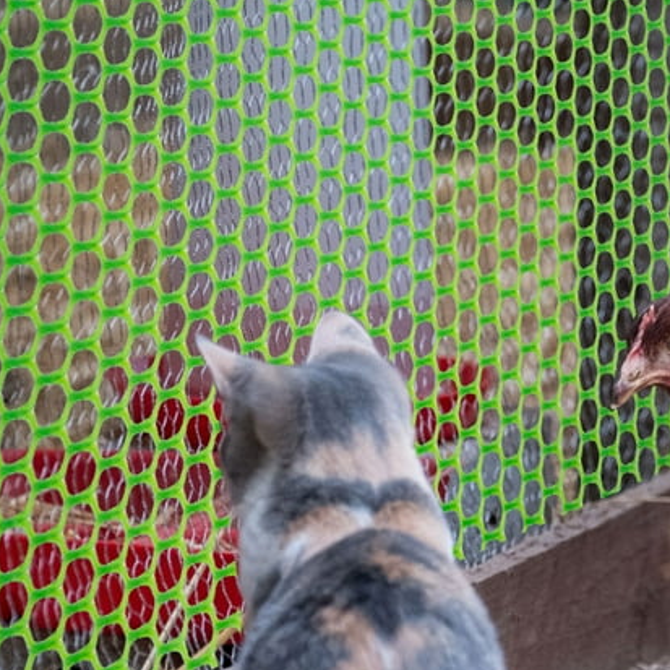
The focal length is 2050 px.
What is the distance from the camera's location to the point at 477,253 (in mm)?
3686

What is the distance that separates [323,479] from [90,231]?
631 mm

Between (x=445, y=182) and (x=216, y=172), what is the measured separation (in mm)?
826

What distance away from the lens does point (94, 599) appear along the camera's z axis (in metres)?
2.84

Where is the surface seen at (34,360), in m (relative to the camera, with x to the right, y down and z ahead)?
(-0.40, 0.03, 2.74)

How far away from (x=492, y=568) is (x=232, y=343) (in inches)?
29.8

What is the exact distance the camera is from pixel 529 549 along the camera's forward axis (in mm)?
3761

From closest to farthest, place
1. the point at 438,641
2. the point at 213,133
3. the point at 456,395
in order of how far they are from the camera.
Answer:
the point at 438,641 < the point at 213,133 < the point at 456,395

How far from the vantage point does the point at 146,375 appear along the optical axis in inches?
116

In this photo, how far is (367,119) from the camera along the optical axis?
3334 mm

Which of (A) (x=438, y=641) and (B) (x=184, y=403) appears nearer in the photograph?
(A) (x=438, y=641)

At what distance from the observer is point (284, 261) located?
318 centimetres

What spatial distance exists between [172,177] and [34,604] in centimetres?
64

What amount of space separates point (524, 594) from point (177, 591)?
2.97 ft

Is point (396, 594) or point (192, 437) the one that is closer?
point (396, 594)

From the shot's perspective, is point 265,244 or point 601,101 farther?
point 601,101

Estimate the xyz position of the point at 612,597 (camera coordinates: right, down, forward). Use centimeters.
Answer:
(55, 52, 403)

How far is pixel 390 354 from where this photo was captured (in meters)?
3.42

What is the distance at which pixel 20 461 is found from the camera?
2838mm

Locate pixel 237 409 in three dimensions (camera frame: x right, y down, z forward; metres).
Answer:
(-0.12, 0.10, 2.62)

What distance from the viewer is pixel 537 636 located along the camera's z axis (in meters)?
3.77

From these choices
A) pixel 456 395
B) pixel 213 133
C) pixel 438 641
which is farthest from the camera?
pixel 456 395
